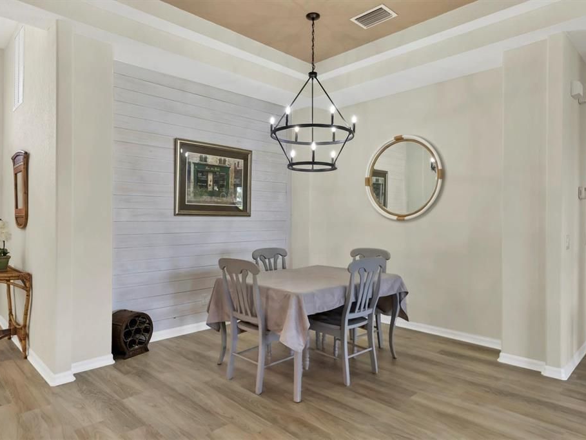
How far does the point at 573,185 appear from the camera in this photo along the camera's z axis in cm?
346

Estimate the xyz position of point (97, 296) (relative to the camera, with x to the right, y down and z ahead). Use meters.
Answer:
(-1.58, 0.62, 3.39)

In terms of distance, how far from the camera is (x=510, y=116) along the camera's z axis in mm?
3505

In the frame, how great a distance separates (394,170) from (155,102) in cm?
262

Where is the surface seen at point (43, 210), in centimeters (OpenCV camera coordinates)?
(-197, -7, 332)

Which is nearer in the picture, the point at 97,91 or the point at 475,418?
the point at 475,418

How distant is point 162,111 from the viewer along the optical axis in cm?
421

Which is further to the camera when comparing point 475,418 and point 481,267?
point 481,267

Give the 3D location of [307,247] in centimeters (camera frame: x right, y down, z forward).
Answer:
(19, 35, 538)

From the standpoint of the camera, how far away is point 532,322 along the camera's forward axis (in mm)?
3406

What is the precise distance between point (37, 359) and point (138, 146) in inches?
80.2

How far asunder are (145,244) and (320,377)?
82.7 inches

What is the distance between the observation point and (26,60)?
3.85m

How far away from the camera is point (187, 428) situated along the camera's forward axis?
2466 mm

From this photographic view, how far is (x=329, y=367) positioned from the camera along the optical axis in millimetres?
3461

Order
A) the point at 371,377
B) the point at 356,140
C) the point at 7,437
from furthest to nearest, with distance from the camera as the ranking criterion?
the point at 356,140, the point at 371,377, the point at 7,437

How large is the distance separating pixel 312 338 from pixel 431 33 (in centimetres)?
310

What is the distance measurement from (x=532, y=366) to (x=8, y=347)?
464 centimetres

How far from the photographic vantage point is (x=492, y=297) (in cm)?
398

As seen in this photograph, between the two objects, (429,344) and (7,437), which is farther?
(429,344)

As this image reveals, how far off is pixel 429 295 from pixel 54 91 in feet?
12.7

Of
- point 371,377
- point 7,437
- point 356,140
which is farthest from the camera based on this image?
point 356,140

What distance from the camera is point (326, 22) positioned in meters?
3.79
